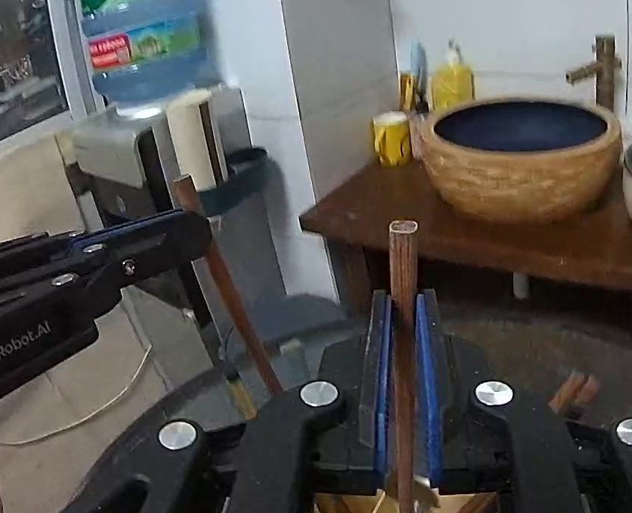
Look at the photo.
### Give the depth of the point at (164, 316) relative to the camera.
Approximately 109.7 cm.

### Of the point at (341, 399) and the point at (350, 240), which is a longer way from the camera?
Probably the point at (350, 240).

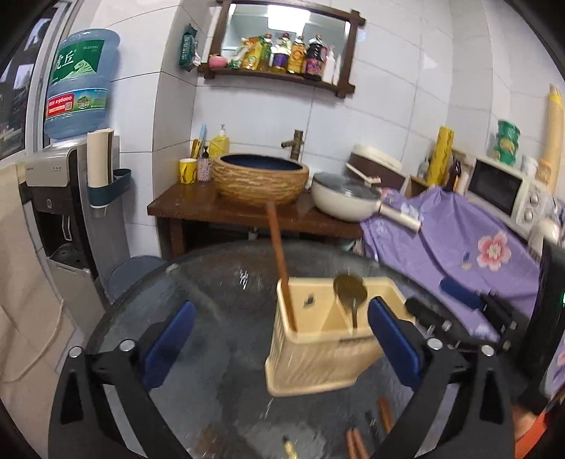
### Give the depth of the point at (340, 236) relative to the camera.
Approximately 76.4 cm.

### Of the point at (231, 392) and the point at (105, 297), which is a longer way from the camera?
Probably the point at (105, 297).

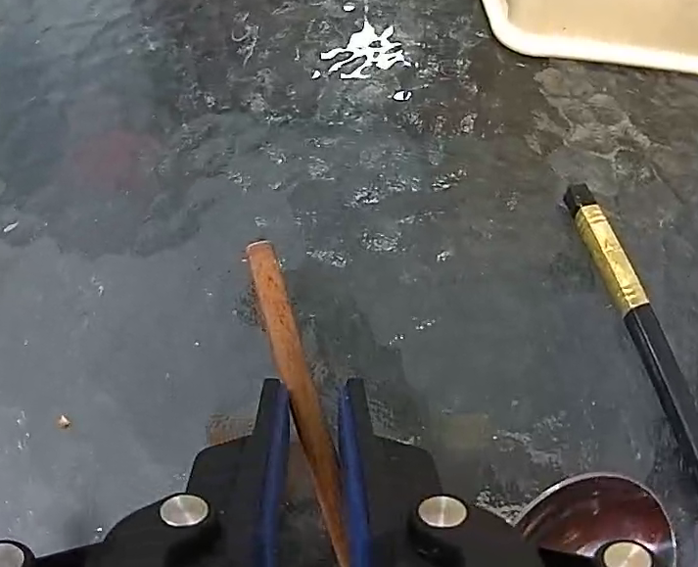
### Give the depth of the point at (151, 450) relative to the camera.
Approximately 12.8 cm.

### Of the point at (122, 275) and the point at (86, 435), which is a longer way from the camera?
Probably the point at (122, 275).

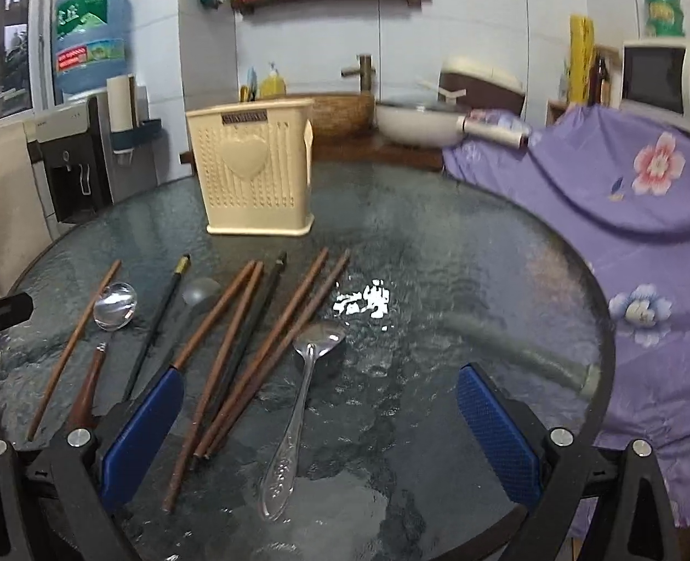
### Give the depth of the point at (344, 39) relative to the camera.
Approximately 105.7 cm.

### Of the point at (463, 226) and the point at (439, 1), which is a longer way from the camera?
Probably the point at (439, 1).

